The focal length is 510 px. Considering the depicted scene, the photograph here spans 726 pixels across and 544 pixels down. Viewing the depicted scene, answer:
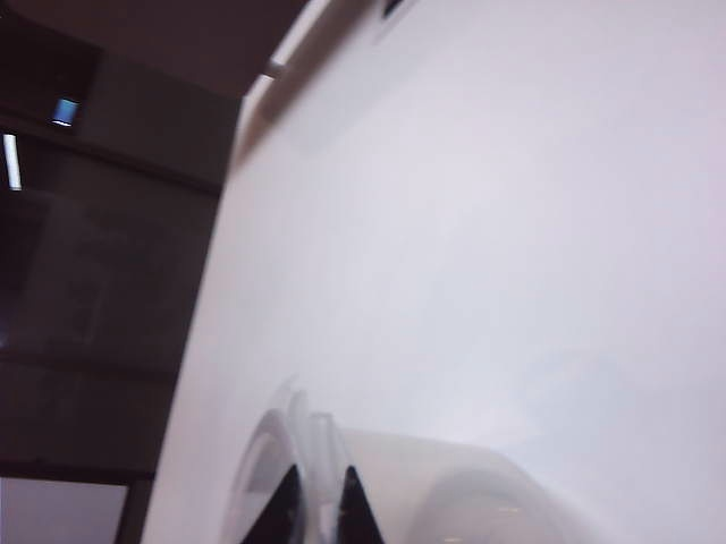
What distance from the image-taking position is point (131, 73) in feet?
9.52

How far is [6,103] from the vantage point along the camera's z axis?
105.47 inches

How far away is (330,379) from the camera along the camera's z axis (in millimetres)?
352

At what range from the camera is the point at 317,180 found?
477 mm

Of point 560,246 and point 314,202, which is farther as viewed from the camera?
point 314,202

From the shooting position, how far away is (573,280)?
200 millimetres

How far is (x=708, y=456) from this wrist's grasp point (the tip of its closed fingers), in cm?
11.5

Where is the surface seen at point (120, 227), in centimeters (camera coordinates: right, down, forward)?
(-131.6, -22.9, 274.3)

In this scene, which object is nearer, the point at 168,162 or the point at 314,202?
the point at 314,202

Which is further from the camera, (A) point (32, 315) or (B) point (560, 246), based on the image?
(A) point (32, 315)

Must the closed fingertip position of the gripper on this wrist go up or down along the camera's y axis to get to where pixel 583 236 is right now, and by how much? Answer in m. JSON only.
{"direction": "up", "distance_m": 0.050}

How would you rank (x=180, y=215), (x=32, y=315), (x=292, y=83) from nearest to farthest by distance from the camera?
(x=292, y=83), (x=32, y=315), (x=180, y=215)

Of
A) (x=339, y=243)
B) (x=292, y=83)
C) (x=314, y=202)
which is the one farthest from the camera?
(x=292, y=83)

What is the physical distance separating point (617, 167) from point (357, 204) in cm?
21.7

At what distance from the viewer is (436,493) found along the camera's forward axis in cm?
22.3

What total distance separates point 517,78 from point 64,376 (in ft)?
9.09

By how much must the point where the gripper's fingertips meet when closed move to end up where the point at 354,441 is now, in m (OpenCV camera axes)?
(0.000, 0.063, 0.205)

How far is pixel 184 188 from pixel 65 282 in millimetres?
781

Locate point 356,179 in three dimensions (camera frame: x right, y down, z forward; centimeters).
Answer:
(-1.0, -7.1, 40.1)

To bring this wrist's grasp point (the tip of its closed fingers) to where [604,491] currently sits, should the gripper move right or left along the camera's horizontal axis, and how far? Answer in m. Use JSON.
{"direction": "right", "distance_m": 0.085}

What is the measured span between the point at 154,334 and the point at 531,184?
2.76 m

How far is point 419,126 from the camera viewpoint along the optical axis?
1.105 ft

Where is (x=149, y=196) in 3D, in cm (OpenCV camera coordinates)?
(-120.4, -40.3, 283.1)

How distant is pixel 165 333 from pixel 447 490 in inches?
107.94

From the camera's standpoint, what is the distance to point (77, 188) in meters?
2.70

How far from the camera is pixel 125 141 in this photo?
2837mm

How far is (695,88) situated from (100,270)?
289.7 cm
